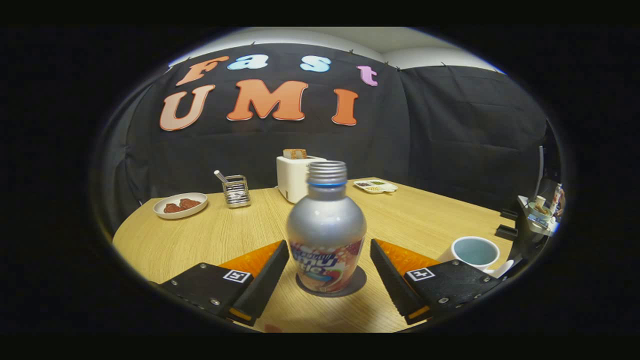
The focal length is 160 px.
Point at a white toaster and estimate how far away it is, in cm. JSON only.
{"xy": [295, 177], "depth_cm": 41.2}
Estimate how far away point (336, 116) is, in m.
0.616
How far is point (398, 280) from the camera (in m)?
0.077
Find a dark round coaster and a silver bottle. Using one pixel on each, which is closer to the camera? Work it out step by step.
Dark round coaster: at (357, 285), depth ≈ 16.3 cm
Silver bottle: at (326, 230), depth ≈ 11.3 cm
Comparison: 11.3 < 16.3
Closer to the camera: silver bottle
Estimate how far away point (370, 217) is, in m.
0.365
